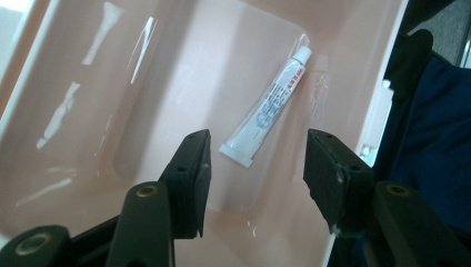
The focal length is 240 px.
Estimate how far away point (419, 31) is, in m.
0.326
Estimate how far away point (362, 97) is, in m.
0.134
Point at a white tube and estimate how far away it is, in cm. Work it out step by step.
Position in the image: (269, 109)
Edges: (233, 158), (304, 66)
Size in the image = sqrt((304 - 233)**2 + (158 - 66)**2) = 116 px
Physical size ~ 11.1 cm
Distance from the camera = focal length * physical size / size in the image = 240 * 11.1 / 116 = 23.0 cm
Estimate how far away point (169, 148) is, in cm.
23.2
